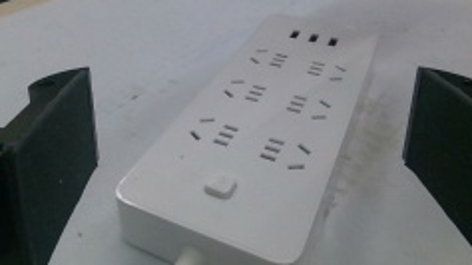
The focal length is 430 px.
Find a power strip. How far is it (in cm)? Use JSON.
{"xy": [224, 190], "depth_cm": 18.9}
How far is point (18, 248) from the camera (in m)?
0.071
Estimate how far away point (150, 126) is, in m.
0.278
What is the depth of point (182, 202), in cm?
18.7
